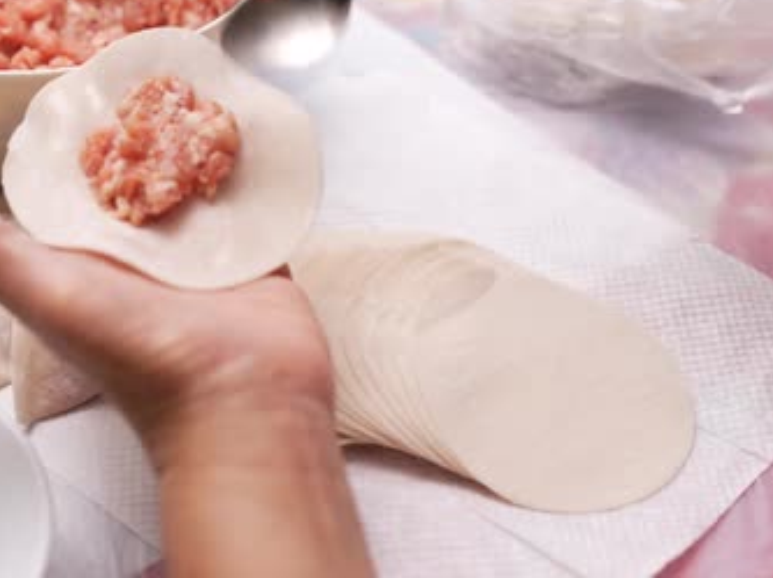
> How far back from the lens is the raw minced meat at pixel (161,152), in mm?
about 513mm
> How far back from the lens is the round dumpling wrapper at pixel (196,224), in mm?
about 510mm
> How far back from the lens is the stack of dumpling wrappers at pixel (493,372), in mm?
about 535mm
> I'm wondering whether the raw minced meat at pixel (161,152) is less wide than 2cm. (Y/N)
N
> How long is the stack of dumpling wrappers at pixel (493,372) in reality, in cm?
about 13cm
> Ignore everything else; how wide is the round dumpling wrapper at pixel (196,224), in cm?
about 9cm
